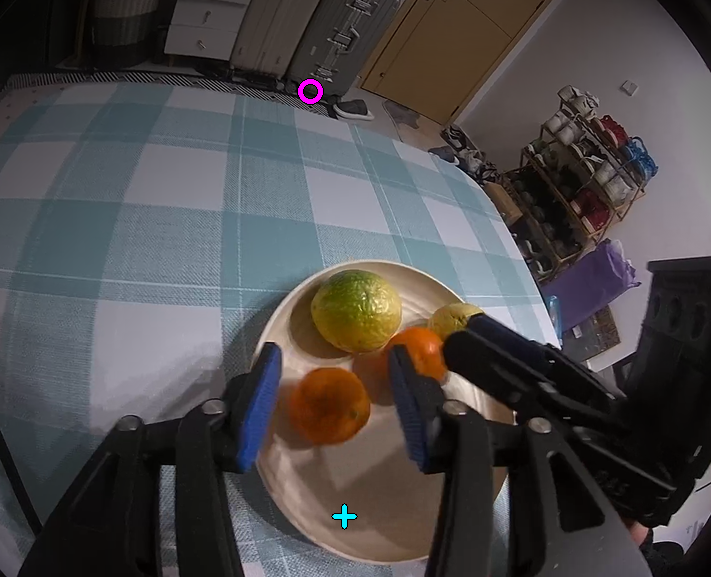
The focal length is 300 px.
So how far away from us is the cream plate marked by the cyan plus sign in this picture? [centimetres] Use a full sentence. The cream plate marked by the cyan plus sign has a depth from the camera of 14 centimetres.
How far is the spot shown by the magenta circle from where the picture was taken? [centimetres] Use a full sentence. From the lens, the spot shown by the magenta circle is about 148 centimetres away.
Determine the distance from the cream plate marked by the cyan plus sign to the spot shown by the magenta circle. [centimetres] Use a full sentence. From the cream plate marked by the cyan plus sign to the spot shown by the magenta circle it is 190 centimetres.
